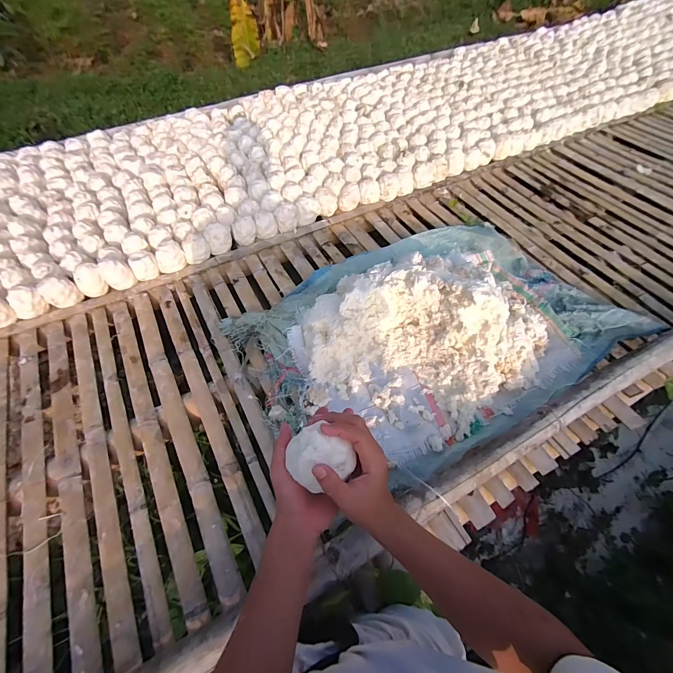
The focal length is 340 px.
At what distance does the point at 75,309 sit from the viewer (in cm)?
96.8

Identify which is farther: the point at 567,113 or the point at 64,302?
the point at 567,113

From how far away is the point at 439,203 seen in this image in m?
1.299

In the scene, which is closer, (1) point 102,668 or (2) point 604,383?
(1) point 102,668

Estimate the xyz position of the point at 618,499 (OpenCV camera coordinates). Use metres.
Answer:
(1.101, 0.644, 1.296)

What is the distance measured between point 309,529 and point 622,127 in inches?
82.70

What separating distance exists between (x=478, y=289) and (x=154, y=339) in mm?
840

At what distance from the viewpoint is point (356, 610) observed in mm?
553

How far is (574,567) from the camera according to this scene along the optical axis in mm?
1130

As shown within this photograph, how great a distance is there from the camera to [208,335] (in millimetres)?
925

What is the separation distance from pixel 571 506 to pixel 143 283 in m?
1.734

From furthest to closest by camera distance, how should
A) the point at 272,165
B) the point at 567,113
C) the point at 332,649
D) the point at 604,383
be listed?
1. the point at 567,113
2. the point at 272,165
3. the point at 604,383
4. the point at 332,649

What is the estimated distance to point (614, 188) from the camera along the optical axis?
1.286 m

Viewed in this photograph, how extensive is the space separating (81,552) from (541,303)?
117.9cm

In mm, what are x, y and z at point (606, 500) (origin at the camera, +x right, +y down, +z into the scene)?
(1053, 644, 1292)

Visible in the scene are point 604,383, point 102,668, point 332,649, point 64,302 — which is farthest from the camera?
point 64,302

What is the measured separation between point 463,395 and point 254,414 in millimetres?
485

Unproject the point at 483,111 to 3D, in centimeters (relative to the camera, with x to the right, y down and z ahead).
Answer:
(64.0, -97.3, 153.3)

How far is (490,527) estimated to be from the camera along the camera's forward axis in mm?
1239

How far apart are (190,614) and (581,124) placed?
6.932 ft

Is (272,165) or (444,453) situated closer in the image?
(444,453)

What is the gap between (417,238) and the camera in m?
1.128

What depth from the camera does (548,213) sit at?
1218 millimetres
